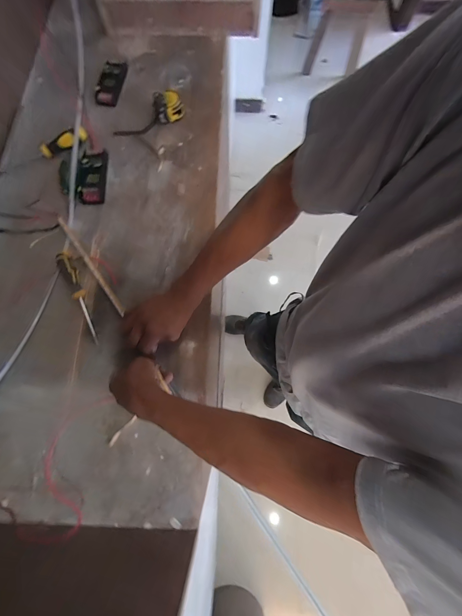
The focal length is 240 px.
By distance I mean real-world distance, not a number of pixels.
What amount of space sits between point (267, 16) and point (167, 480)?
2.635 metres

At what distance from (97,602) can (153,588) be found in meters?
0.063

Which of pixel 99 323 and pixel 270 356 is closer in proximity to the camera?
pixel 99 323

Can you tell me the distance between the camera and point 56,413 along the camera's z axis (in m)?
0.443

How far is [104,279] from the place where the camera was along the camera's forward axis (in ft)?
1.678

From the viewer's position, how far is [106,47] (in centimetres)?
68.6

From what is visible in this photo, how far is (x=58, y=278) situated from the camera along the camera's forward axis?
0.500m

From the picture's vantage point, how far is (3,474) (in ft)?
1.404

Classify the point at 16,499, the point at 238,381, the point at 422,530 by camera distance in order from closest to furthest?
the point at 422,530 → the point at 16,499 → the point at 238,381

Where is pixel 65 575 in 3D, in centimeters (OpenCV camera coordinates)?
(-19.5, 31.6, 28.6)

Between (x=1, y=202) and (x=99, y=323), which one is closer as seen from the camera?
(x=99, y=323)

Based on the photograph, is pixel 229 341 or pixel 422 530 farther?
pixel 229 341

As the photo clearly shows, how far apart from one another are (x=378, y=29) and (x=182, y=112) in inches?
80.42

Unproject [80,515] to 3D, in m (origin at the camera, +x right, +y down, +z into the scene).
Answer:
(-0.252, 0.348, 0.405)

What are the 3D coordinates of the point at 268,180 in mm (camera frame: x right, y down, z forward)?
(50, -172, 327)

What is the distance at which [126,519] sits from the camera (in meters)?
0.406

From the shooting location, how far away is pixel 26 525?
1.324 feet

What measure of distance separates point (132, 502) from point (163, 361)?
0.776 feet

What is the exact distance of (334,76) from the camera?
1844mm

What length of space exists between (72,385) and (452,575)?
53.7 centimetres

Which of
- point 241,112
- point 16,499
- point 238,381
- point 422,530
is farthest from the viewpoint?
point 241,112

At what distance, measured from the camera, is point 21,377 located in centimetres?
47.2

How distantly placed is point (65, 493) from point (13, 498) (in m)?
0.094
